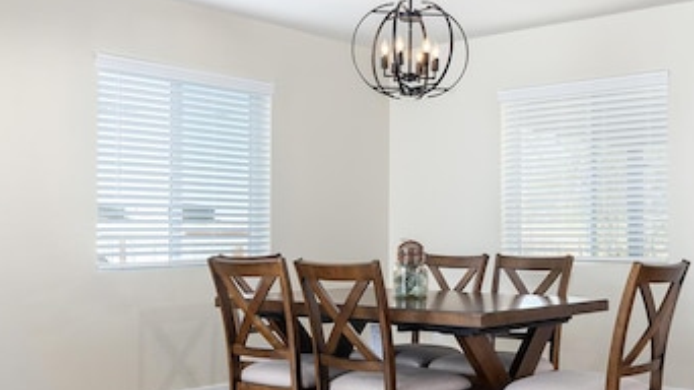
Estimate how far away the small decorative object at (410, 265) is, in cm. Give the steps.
Edges: (410, 239), (409, 298)
Real span ≈ 27.4 cm
Span in the image = √((410 − 409)² + (298 − 239)²) = 59 px
Focal length ≈ 840 px
Distance = focal length × real span / span in the image = 840 × 27.4 / 59 = 390.1 cm
